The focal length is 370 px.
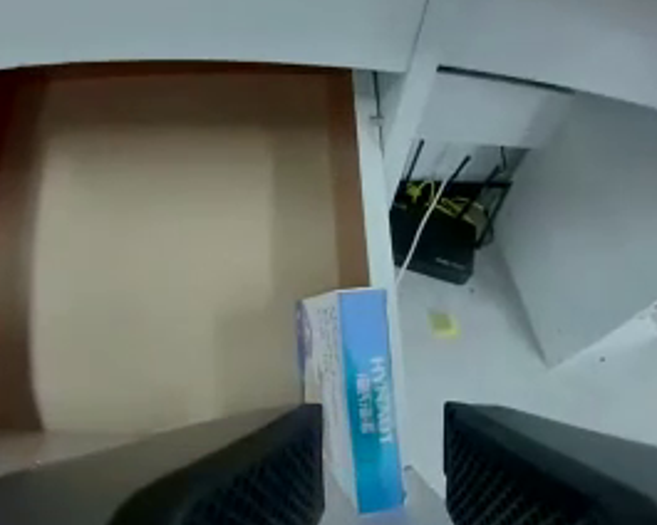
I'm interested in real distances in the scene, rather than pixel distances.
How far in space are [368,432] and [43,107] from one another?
14.10 inches

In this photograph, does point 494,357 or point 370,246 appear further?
point 494,357

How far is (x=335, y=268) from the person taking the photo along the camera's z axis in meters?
0.275

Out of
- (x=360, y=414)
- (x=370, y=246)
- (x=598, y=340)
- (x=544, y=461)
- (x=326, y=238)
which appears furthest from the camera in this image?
(x=598, y=340)

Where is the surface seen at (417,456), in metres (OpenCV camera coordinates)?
(0.166, 0.387, 0.692)

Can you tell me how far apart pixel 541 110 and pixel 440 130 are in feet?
0.745

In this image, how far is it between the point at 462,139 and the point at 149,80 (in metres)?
0.664

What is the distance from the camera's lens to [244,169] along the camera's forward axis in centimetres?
28.8

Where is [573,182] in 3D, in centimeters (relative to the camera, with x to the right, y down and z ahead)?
(51.3, -16.5, 67.5)

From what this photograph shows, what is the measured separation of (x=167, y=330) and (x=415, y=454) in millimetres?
609

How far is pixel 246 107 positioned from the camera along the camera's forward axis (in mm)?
297

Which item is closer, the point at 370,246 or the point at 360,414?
the point at 360,414

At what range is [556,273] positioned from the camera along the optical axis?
2.472 feet

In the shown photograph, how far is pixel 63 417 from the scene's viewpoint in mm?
248

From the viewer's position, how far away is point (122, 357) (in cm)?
25.9

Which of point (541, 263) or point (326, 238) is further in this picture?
point (541, 263)

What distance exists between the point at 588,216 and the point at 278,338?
2.237ft

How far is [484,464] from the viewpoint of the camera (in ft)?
0.259

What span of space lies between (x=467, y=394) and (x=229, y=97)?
73.7cm

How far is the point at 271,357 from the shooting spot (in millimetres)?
264

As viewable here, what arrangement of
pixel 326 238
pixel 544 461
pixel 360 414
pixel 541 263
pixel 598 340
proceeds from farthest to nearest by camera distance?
pixel 541 263 > pixel 598 340 > pixel 326 238 > pixel 360 414 > pixel 544 461

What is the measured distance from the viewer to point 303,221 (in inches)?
11.12

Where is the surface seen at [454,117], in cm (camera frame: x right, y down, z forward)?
(25.6, -30.0, 70.9)
